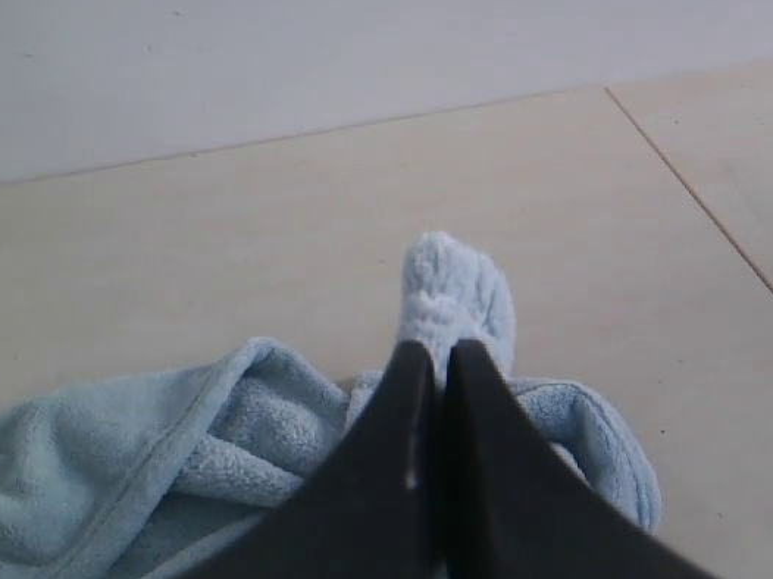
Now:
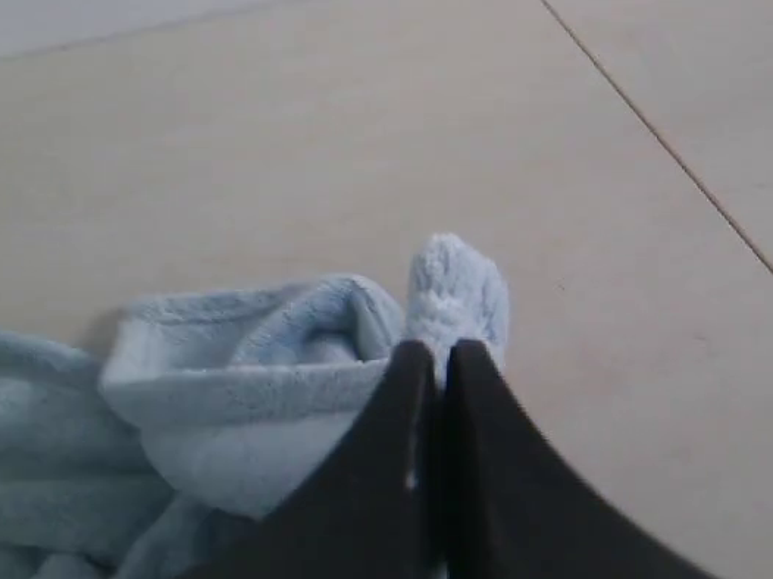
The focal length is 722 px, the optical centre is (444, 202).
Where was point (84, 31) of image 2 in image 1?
[213, 137]
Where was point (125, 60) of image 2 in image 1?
[246, 165]
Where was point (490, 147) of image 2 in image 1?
[582, 268]
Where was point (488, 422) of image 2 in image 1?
on the gripper
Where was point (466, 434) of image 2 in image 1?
on the gripper
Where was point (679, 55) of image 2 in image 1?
out of view
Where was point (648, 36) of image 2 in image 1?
[743, 166]
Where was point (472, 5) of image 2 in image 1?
[568, 128]
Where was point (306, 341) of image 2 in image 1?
hidden
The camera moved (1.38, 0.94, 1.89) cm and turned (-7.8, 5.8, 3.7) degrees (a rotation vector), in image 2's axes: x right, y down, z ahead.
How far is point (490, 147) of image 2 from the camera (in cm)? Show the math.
Match in image 1: (582, 268)
Lens distortion: small
Without the rotation = (582, 268) rotated by (7.8, -5.8, -3.7) degrees = (508, 163)
Disparity in x = 508 − 490 = 18 px
Pixels from centre = 508 − 444 = 64 px
Depth = (focal length × move right − pixels from centre × move ahead) ÷ disparity = (722 × 1.38 − 64 × 1.89) ÷ 18 = (996.36 − 120.96) ÷ 18 = 875.4 ÷ 18 = 48.6 cm
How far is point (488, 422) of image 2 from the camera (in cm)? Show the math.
Match in image 1: it moves with the camera, so can't triangulate
Estimated depth ≈ 8.9 cm
